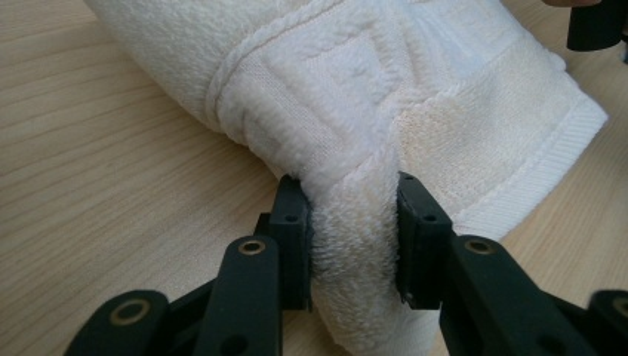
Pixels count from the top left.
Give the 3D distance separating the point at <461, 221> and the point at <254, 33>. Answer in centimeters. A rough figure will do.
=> About 9 cm, straight-line.
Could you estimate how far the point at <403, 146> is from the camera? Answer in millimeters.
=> It's roughly 99 mm from the lens.
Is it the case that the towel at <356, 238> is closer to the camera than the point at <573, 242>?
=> Yep.
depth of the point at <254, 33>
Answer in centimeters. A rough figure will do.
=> I'd estimate 8 cm.
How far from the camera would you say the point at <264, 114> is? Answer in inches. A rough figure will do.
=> Roughly 3 in from the viewpoint.
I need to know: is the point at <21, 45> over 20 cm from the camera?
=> Nope.
